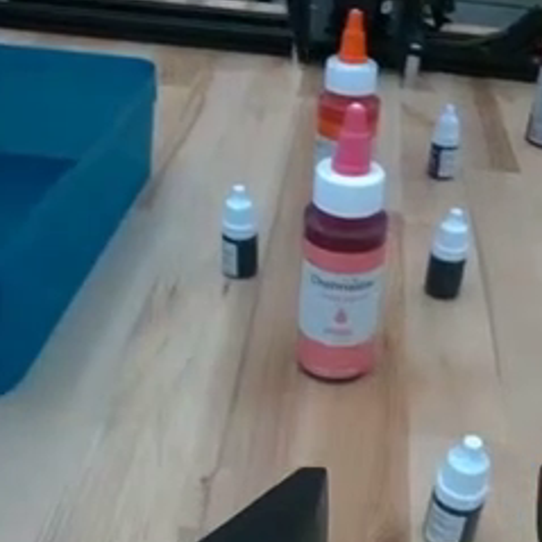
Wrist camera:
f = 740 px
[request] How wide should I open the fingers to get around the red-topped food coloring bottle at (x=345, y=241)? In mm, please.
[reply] 32
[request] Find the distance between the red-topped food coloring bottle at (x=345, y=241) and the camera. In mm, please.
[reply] 292
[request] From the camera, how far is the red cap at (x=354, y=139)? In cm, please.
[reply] 27.9
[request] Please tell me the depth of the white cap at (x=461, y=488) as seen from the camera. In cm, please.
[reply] 25.2
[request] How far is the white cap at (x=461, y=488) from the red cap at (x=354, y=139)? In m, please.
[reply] 0.136
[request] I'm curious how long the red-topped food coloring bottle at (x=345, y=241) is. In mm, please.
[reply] 118
